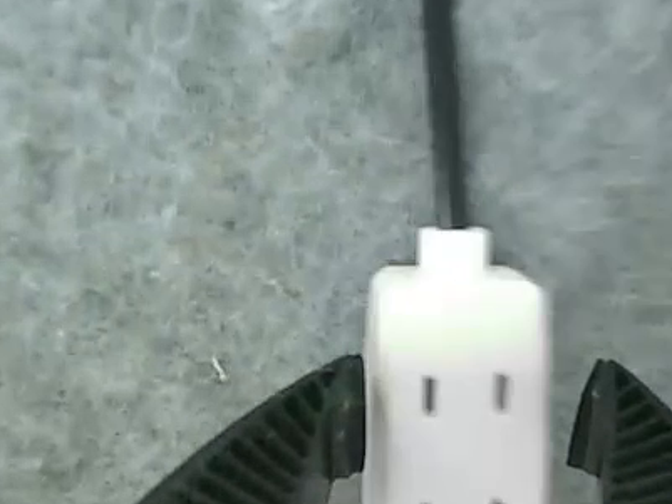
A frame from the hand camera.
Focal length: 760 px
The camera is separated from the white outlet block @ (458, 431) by 4.8 inches.
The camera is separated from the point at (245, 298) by 5.4 inches.
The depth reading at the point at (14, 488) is 5.5 inches.
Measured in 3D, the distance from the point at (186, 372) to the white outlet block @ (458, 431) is 1.9 inches.
